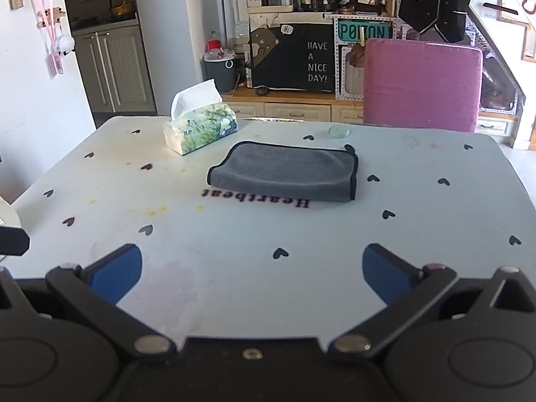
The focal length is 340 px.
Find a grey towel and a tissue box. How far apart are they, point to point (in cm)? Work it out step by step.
Grey towel: pixel (253, 168), depth ~ 74.0 cm
Tissue box: pixel (192, 131), depth ~ 81.5 cm
Gap across the image ~ 17.2 cm
Depth gap = 81.5 - 74.0 = 7.5 cm
Total distance = sqrt(gap across the image**2 + depth gap**2) = sqrt(17.2**2 + 7.5**2) = 18.8 cm
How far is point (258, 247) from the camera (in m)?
0.55
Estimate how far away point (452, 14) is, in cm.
167.6
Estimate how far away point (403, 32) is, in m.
1.89
